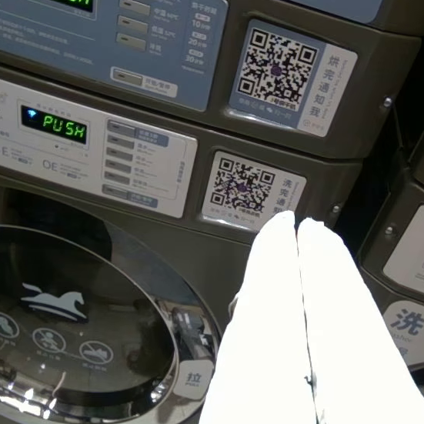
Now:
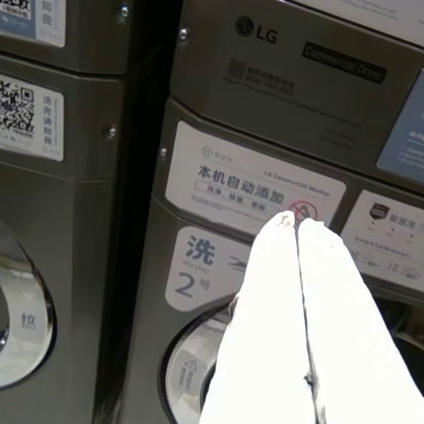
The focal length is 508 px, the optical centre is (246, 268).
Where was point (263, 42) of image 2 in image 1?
out of view
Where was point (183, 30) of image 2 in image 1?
out of view
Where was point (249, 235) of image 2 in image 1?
out of view
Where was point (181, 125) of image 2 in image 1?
out of view
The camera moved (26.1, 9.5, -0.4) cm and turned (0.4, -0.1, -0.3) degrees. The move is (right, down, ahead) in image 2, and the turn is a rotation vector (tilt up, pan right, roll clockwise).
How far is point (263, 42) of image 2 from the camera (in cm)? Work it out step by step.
In image 1: out of view, so can't triangulate
Depth by eye ≈ 46.2 cm
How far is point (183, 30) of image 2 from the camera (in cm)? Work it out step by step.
In image 1: out of view, so can't triangulate
Depth by eye ≈ 49.3 cm
